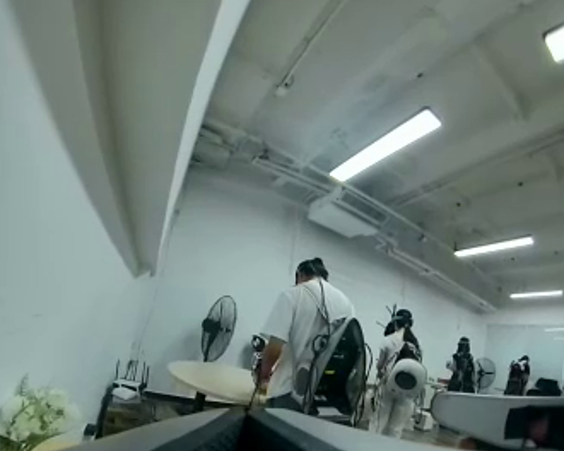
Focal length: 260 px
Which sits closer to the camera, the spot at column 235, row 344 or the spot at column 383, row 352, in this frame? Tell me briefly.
Closer: the spot at column 383, row 352
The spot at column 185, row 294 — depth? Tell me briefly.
Roughly 290 cm.
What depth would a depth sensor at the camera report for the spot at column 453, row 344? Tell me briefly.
Looks like 514 cm.
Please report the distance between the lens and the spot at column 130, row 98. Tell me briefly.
42 cm from the camera.
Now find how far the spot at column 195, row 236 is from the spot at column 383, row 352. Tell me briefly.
Around 253 cm.
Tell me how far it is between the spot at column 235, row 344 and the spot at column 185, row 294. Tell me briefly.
Close to 90 cm.
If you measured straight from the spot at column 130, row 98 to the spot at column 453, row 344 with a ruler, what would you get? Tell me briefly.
About 699 cm.
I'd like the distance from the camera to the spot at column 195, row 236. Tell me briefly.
Looks like 319 cm.
